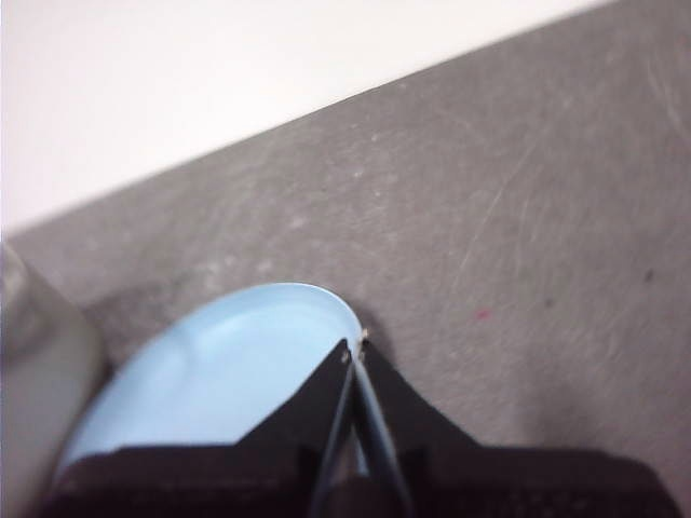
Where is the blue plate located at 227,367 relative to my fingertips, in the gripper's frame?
88 mm left, 123 mm down, 176 mm forward

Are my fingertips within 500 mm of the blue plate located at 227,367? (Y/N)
Y

